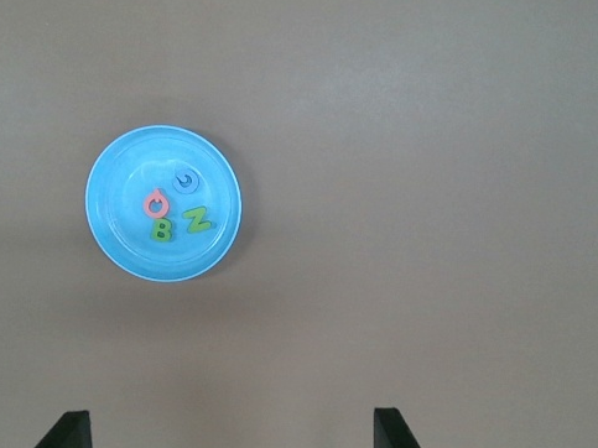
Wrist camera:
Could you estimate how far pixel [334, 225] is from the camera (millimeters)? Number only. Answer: 628
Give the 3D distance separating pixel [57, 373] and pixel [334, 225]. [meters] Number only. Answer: 0.443
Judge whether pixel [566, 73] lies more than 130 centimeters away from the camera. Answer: no
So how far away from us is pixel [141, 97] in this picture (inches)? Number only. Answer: 23.5
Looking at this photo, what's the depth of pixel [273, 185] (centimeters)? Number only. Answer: 61.8
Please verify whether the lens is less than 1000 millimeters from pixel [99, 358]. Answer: yes
